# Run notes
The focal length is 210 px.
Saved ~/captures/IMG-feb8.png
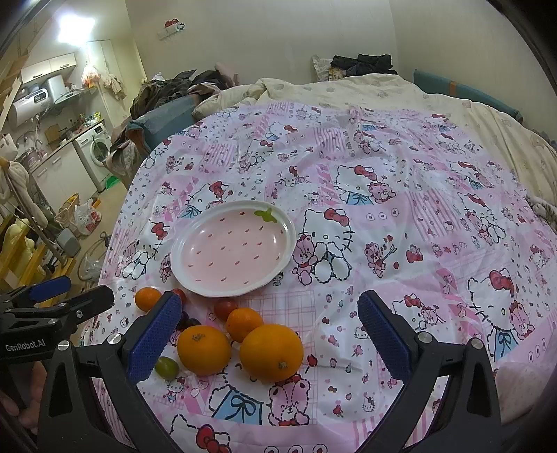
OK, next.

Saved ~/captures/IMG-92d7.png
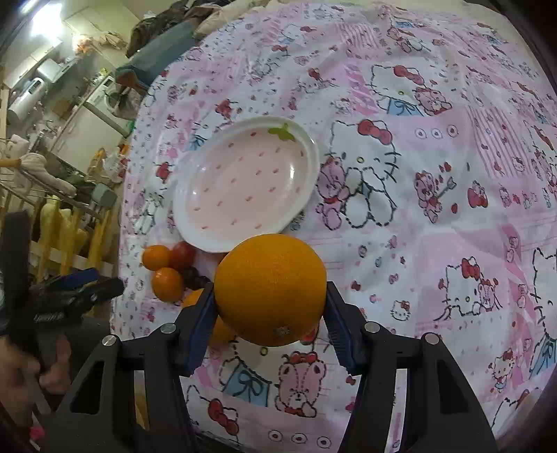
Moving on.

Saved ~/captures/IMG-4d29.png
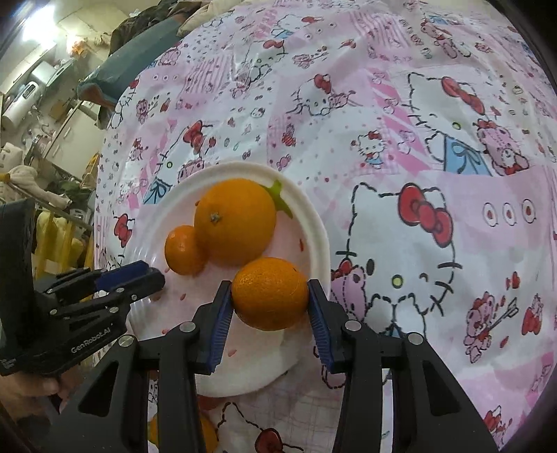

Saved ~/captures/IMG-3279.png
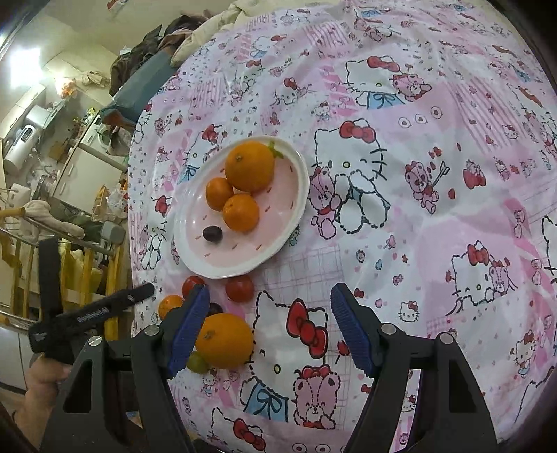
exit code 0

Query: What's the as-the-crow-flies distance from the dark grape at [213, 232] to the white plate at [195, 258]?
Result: The distance is about 3.9 cm.
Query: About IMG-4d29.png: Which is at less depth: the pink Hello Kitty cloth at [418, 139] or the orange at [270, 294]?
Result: The nearer one is the orange.
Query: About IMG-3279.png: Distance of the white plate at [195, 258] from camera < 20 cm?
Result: No.
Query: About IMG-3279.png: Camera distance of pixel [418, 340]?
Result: About 6.3 cm.
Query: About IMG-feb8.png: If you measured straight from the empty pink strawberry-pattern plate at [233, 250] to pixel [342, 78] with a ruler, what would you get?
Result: Best guess: 144.3 cm.
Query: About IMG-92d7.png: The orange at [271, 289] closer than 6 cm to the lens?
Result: No.
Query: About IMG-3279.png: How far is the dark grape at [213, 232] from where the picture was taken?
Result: Somewhere near 26.4 cm.
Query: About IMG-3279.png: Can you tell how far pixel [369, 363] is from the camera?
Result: Its depth is about 6.0 cm.
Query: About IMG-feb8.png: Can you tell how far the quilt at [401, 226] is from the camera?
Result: The camera is 29.4 cm from the quilt at [401, 226].
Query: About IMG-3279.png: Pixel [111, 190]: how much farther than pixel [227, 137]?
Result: The gap is 139.7 cm.
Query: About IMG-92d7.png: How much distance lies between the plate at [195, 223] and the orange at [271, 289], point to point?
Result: I get 19.6 cm.
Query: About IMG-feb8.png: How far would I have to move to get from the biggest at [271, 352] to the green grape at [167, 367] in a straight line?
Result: Looks like 12.9 cm.
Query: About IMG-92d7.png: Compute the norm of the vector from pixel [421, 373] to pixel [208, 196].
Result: approx 29.5 cm
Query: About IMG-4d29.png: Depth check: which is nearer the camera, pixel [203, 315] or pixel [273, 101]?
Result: Pixel [203, 315] is closer.
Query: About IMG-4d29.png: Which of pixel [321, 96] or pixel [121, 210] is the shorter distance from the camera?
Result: Going with pixel [321, 96].
